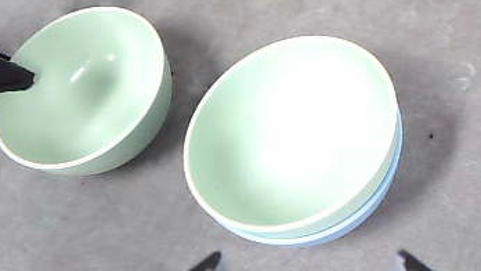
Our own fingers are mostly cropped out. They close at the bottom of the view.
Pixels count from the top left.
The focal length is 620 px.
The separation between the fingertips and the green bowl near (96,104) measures 16 inches.
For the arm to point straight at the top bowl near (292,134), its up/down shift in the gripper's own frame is 3 inches down.
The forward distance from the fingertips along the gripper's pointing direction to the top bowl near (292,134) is 12 inches.
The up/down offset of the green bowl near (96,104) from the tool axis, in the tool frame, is 3 inches down.
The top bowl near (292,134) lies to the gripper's left.
